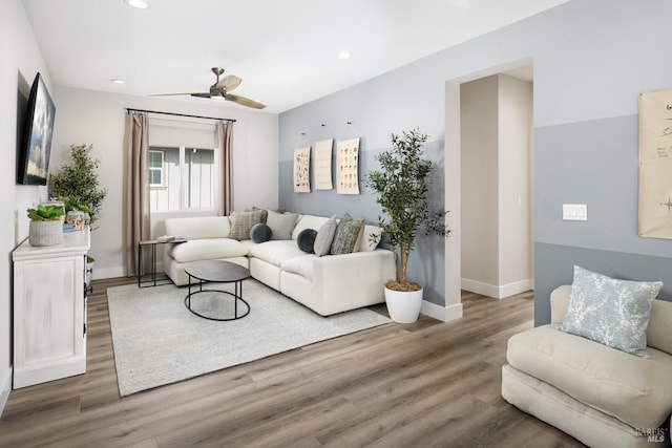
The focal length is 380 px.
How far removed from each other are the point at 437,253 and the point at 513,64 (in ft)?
6.02

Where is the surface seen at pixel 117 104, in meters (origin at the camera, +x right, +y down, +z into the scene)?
(-3.12, -1.71, 5.45)

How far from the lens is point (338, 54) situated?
12.6 feet

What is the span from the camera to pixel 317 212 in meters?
5.82

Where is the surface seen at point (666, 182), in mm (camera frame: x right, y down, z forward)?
(1969, -250, 2279)

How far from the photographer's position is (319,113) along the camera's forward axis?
18.7 feet

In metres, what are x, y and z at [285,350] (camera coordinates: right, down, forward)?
(-0.41, 1.03, 3.08)

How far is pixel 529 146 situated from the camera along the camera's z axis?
496cm

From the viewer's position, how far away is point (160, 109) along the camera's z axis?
18.9 ft

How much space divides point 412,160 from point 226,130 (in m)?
3.73

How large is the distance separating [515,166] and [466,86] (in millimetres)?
1197

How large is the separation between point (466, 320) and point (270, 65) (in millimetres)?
3420

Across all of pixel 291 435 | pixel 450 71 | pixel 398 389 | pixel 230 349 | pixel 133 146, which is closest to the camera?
pixel 291 435

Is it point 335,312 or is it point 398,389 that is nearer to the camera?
point 398,389

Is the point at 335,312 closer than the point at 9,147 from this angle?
No

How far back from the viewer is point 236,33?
132 inches

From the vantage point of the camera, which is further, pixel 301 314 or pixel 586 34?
pixel 301 314

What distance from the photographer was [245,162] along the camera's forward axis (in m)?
6.57

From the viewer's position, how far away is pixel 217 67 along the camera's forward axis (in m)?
4.27

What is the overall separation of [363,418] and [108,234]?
485cm

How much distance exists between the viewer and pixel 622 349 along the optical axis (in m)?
2.02

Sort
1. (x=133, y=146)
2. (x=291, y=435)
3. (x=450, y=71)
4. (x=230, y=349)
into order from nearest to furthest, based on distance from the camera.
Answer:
(x=291, y=435)
(x=230, y=349)
(x=450, y=71)
(x=133, y=146)

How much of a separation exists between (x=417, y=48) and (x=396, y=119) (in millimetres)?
787
